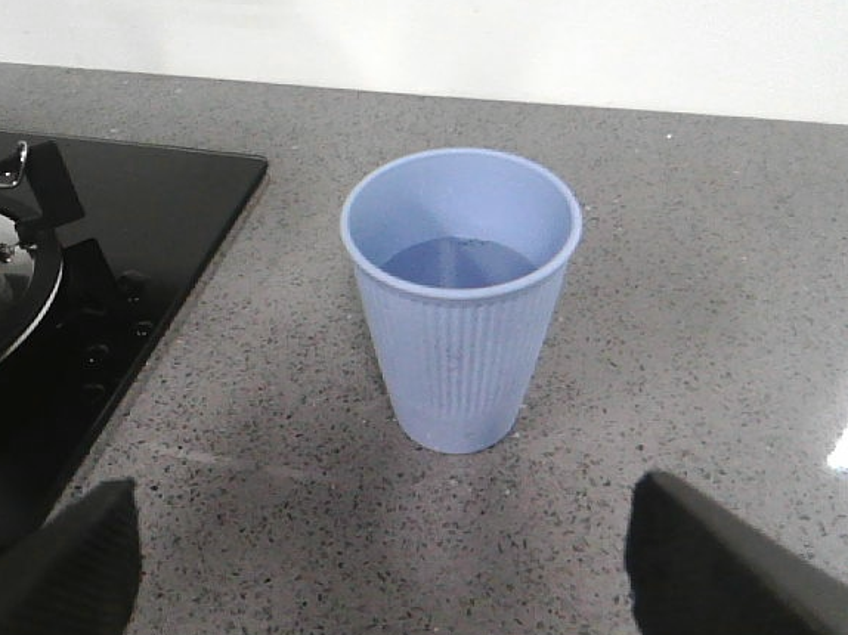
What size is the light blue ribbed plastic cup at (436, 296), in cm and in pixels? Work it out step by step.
Real size ≈ 11.1 cm
Endpoints: (396, 413), (487, 149)
Size in pixels = √((487 - 396)² + (413 - 149)²) = 279 px
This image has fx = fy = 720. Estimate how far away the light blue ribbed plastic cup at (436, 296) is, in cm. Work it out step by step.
Depth = focal length × real size / size in pixels = 720 × 11.1 / 279 = 28.6 cm
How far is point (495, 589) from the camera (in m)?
0.27
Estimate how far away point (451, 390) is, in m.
0.26
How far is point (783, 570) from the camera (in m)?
0.08
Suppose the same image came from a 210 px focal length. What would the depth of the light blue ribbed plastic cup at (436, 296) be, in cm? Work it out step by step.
Depth = focal length × real size / size in pixels = 210 × 11.1 / 279 = 8.4 cm
